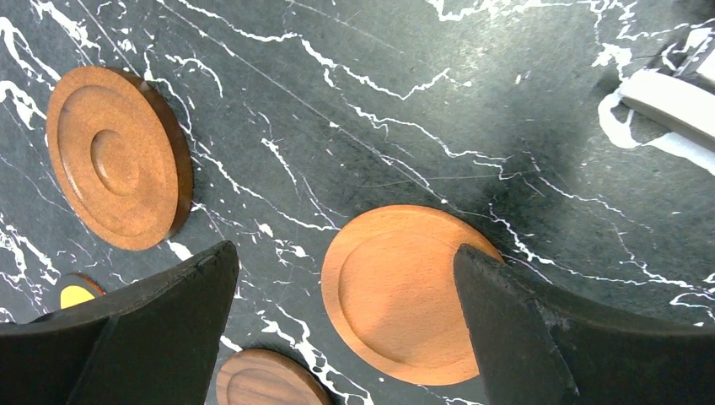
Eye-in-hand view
Query: Identify the one closer to the camera: the light orange coaster at pixel [396, 291] or the browner coaster at pixel [114, 155].
Result: the light orange coaster
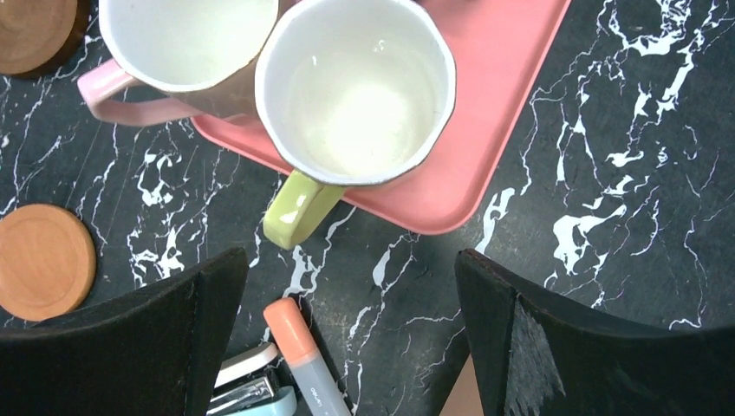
Query: Identify the one closer to the camera: the yellow-green cup at pixel [354, 91] or the glue stick at pixel [299, 351].
Result: the yellow-green cup
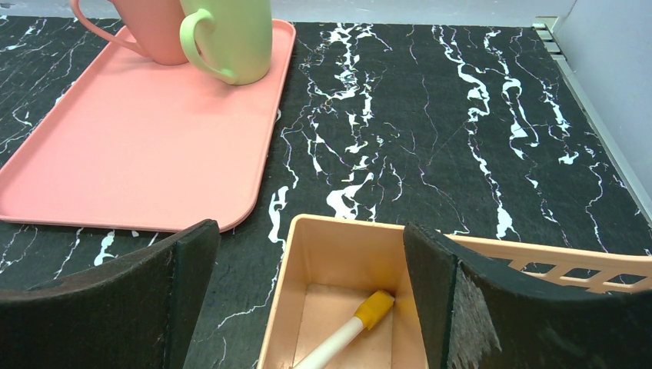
Query: Identify the one closer to the camera: the point at [334, 33] or the point at [44, 214].
Result: the point at [44, 214]
